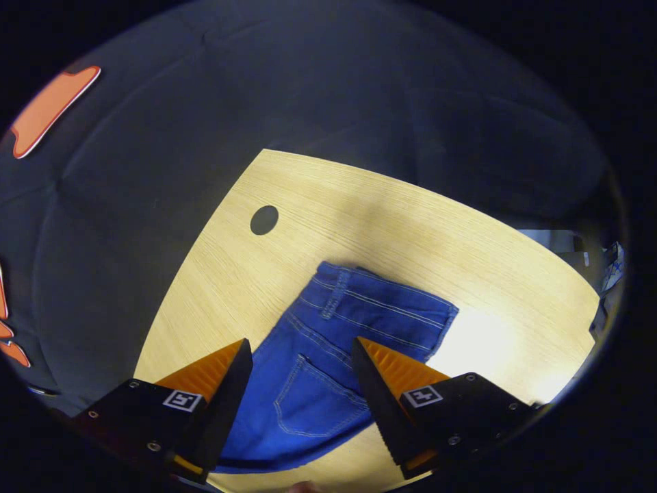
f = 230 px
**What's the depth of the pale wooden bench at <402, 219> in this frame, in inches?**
Roughly 10 in from the viewpoint.

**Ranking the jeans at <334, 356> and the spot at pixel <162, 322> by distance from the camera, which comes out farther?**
The more distant is the spot at pixel <162, 322>.

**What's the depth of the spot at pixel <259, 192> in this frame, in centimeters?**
Looks like 38 cm.

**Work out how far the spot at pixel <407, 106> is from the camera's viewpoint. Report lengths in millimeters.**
Around 408 mm.

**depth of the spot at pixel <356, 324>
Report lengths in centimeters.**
I'd say 22 cm.

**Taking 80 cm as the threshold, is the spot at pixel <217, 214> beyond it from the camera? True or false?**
False.

